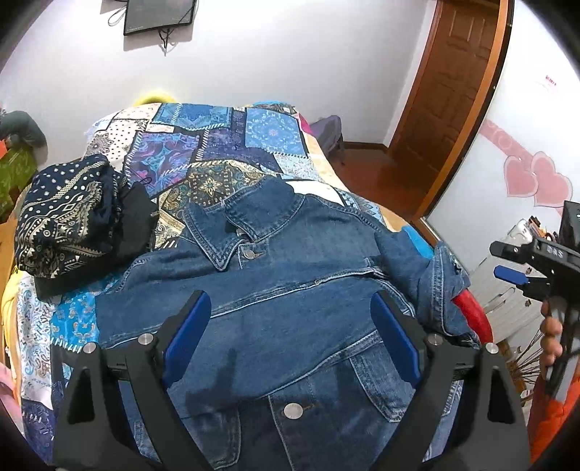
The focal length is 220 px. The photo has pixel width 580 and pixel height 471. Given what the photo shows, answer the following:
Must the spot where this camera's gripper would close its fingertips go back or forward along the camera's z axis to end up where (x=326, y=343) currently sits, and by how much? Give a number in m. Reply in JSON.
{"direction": "forward", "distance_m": 0.054}

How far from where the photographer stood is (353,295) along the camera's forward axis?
0.221 m

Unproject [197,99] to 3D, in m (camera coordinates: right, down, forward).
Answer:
(-0.578, -0.837, 1.113)

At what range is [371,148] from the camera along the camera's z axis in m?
2.081

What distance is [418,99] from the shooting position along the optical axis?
152.0 cm

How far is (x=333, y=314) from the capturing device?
0.203 m

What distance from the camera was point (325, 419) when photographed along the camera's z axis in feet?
0.448

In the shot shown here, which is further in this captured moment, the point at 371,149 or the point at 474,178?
the point at 371,149

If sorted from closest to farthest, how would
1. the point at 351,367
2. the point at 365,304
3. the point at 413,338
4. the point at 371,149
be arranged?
1. the point at 413,338
2. the point at 351,367
3. the point at 365,304
4. the point at 371,149

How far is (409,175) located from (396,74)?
0.997m

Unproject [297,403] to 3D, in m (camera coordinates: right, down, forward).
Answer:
(0.005, 0.145, 0.152)

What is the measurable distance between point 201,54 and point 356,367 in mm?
1488

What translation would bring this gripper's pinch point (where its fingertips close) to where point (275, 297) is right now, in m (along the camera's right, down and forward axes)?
(-0.016, 0.032, 0.096)

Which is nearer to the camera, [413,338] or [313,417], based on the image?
[413,338]

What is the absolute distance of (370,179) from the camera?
1637 mm

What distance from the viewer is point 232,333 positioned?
20.4 centimetres

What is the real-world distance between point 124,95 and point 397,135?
2298 mm

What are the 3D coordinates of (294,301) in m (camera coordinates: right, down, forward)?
(0.004, 0.068, 0.220)

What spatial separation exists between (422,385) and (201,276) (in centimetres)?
27.0

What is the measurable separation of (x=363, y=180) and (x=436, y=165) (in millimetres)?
753

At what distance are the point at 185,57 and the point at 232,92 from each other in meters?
0.407

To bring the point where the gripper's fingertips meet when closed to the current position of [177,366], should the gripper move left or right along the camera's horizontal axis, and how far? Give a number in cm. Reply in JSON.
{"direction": "left", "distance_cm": 4.3}

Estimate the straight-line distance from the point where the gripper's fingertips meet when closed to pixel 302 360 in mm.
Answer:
92

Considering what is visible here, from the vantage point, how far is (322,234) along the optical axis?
0.312 m

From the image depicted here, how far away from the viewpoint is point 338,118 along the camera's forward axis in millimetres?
1360

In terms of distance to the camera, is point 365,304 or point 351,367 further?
point 365,304

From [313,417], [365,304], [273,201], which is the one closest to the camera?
[313,417]
